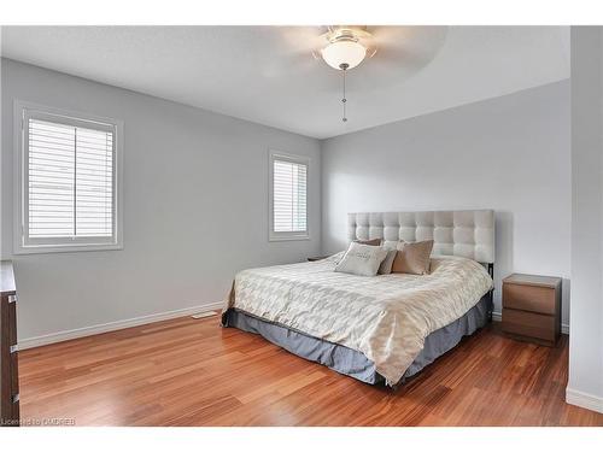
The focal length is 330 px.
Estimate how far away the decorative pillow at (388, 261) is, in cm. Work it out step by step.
Opposite edges: (392, 248), (383, 274)
Physical span ≈ 29.6 cm
Apparent span = √((392 - 383)² + (274 - 248)²) = 28 px
Distance = focal length × physical span / apparent span = 330 × 29.6 / 28 = 348.9 cm
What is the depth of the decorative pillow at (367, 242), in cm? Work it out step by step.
Opposite edges: (354, 242), (381, 242)
Physical span ≈ 32.9 cm
Apparent span = 381 - 354 = 27 px
Distance = focal length × physical span / apparent span = 330 × 32.9 / 27 = 402.1 cm
